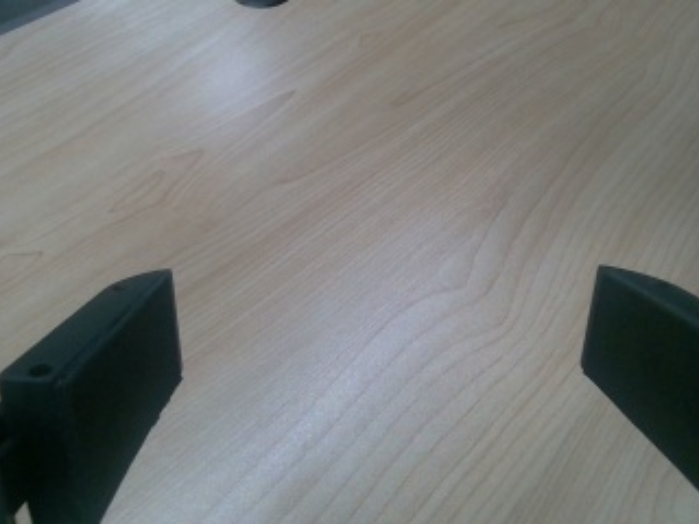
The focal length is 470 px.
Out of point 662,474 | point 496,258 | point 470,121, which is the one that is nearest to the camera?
point 662,474

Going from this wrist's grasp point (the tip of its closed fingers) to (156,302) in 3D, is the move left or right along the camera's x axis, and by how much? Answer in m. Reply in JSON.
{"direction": "left", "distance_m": 0.040}

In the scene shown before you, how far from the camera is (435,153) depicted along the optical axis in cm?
27.3

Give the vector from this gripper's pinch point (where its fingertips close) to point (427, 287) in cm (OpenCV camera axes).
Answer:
(3.1, 0.6, 11.5)

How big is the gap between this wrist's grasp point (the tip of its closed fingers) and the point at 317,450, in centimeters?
10.3

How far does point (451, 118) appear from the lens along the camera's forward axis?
0.288 metres

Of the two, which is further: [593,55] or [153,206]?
[593,55]

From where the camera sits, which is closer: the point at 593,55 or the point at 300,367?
the point at 300,367

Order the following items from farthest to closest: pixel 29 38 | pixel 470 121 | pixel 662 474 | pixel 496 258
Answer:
pixel 29 38
pixel 470 121
pixel 496 258
pixel 662 474

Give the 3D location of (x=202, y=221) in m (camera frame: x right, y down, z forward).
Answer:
(-0.077, -0.021, 0.242)

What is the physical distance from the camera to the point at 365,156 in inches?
10.62

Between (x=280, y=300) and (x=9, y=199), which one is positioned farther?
(x=9, y=199)

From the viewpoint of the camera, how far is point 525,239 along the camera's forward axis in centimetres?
24.5

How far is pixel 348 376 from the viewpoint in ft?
0.668

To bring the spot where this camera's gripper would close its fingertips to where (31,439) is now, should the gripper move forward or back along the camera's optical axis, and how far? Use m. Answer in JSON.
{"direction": "back", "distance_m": 0.054}

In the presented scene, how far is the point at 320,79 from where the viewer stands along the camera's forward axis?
0.302 m

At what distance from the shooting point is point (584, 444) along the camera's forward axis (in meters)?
0.194

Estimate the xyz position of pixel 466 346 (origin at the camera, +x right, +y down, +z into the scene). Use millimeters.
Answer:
(52, 38, 213)

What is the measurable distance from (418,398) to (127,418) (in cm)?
14.6

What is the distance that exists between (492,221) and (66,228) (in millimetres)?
220

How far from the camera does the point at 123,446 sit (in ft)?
0.238

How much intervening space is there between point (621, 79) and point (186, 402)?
325 millimetres

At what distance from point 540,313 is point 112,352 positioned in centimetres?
19.8

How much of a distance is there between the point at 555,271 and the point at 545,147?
0.278 feet

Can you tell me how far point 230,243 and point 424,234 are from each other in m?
0.099

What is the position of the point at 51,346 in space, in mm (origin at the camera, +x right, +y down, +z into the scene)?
(-42, 12, 65)

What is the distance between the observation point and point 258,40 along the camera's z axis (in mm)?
322
